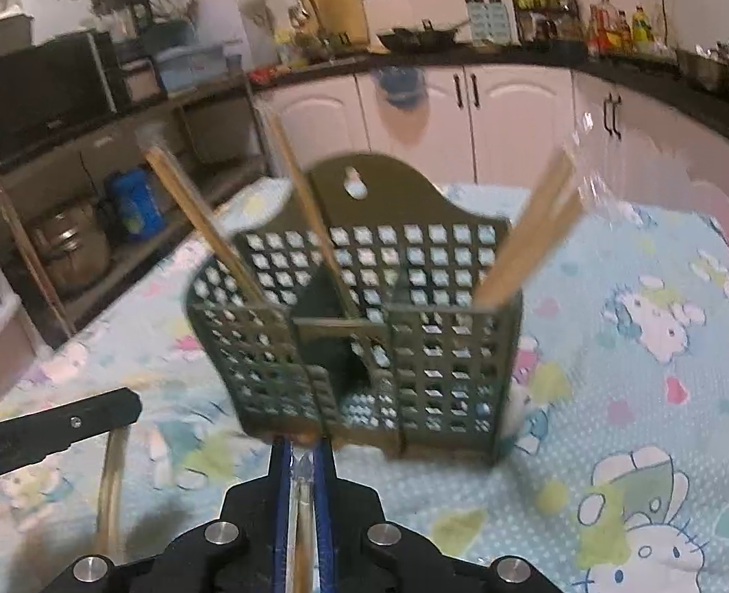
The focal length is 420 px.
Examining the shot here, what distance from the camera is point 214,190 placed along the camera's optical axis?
1355 millimetres

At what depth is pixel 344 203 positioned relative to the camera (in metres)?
0.246

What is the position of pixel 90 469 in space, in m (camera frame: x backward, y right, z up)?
(-0.253, -0.209, -0.130)

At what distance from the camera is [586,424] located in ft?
0.782

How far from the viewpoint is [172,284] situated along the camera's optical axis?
0.480 metres

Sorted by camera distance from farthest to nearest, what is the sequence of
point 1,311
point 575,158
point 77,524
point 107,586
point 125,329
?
point 1,311
point 125,329
point 77,524
point 575,158
point 107,586

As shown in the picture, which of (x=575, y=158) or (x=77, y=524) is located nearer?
(x=575, y=158)

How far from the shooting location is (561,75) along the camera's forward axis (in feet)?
4.162

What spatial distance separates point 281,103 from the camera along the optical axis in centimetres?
156.6

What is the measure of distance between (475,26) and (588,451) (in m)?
2.017

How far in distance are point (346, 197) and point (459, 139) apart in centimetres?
143.6

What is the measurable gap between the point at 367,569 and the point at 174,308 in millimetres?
424

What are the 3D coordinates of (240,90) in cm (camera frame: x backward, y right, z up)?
(-152.9, -46.9, 86.1)

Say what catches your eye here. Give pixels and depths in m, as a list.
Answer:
- dark green lattice utensil holder (373, 335): 0.204 m

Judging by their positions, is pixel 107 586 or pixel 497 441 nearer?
pixel 107 586

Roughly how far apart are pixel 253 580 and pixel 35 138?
1033mm

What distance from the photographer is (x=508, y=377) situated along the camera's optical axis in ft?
0.654

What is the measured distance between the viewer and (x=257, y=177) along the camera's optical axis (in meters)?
1.715
